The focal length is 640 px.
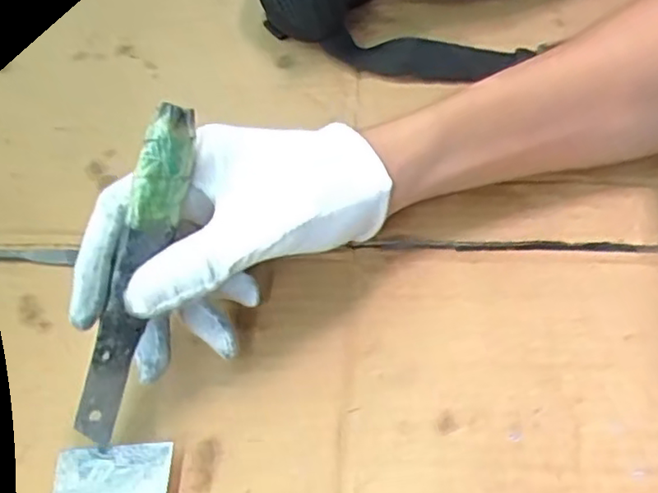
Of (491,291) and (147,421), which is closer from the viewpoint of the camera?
(147,421)

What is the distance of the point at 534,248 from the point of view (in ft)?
1.070

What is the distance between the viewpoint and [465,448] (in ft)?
0.881

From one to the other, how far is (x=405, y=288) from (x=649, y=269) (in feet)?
0.395

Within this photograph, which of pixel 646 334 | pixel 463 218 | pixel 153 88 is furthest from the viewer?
pixel 153 88

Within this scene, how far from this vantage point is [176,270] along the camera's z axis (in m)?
0.254

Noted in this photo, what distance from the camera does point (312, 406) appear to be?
0.933ft

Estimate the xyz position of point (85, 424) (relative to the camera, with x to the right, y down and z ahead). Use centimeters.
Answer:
(-9.9, 7.2, 25.8)

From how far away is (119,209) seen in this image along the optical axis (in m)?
0.251

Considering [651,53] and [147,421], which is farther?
[651,53]

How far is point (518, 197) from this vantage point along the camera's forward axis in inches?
13.56

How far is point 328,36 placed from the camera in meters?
0.423

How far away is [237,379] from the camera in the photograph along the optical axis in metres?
0.296

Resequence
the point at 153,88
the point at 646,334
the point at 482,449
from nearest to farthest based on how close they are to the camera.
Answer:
the point at 482,449
the point at 646,334
the point at 153,88

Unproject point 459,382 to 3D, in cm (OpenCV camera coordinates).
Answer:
(5.9, 6.2, 28.9)

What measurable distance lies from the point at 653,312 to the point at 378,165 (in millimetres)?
149

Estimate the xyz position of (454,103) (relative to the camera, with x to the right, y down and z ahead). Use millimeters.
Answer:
(61, -70, 311)

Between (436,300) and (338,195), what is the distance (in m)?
0.081

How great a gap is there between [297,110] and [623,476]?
28.0 cm

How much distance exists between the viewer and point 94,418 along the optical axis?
261 millimetres

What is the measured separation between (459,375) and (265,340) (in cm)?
9.3

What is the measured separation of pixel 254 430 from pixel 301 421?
0.021 meters
